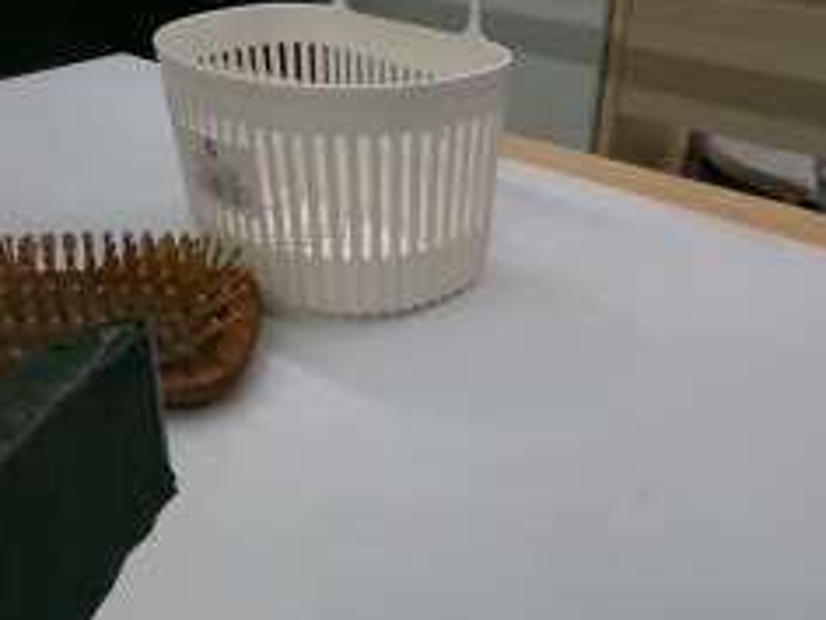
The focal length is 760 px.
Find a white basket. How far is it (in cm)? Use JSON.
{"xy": [334, 103], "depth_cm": 26.5}
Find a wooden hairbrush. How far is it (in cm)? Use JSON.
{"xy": [36, 285], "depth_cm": 29.0}
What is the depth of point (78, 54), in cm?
146.5
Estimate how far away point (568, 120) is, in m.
1.574
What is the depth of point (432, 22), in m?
1.659
